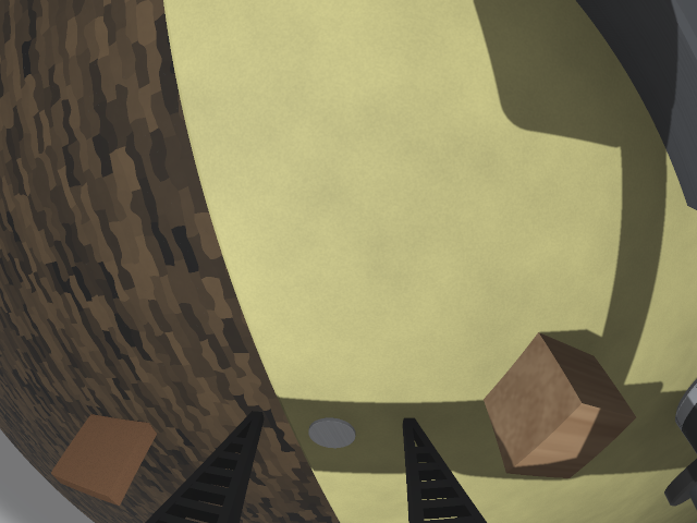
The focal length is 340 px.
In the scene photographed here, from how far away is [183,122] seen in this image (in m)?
0.851

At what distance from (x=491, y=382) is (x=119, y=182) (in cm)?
118.0

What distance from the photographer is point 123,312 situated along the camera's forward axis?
3.758ft

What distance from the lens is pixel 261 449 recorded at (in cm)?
143.1

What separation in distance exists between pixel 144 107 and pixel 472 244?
107.7cm

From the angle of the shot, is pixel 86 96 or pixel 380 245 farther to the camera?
pixel 86 96

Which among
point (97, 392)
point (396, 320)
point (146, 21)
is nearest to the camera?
point (396, 320)

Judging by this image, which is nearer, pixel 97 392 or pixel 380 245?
pixel 380 245

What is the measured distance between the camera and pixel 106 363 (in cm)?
128.6

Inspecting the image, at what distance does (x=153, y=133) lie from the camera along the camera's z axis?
86.4 cm

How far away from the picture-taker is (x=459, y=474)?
0.484ft

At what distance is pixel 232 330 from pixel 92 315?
69.0cm

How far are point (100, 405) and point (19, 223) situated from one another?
1062 mm

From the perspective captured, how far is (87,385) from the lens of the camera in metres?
1.384

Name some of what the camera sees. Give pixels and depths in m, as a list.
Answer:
- coin [331,433]: 0.132 m
- block [554,410]: 0.085 m

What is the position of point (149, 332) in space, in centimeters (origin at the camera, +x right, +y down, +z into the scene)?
(-77.9, 28.0, 117.6)

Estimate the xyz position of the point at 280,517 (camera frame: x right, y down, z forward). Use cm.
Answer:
(-44.3, 166.4, 178.4)

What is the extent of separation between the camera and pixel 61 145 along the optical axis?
87.6cm
